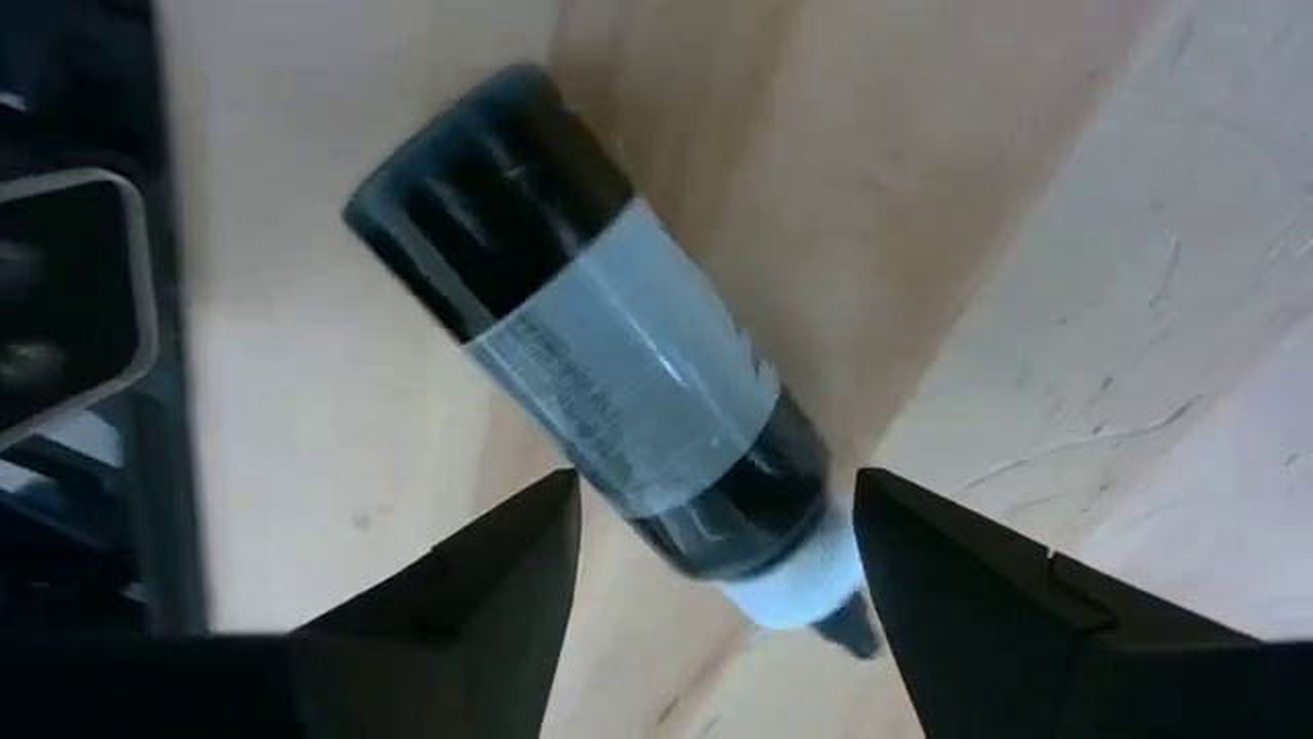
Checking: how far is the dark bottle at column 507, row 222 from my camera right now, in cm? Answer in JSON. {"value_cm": 8.2}
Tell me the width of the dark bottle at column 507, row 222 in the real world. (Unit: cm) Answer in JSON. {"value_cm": 3.1}
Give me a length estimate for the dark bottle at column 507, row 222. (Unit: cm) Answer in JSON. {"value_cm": 9.1}
